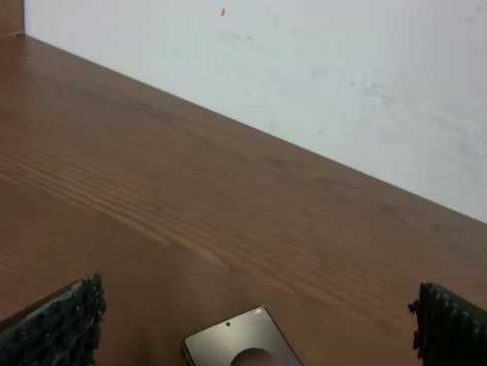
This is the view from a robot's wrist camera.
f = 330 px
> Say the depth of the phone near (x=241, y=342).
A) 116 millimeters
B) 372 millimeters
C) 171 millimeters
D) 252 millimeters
D)
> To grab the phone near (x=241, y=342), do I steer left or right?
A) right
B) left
B)
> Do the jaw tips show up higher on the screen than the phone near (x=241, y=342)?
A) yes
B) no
A)
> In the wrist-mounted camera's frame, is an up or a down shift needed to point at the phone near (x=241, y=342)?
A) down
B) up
A)
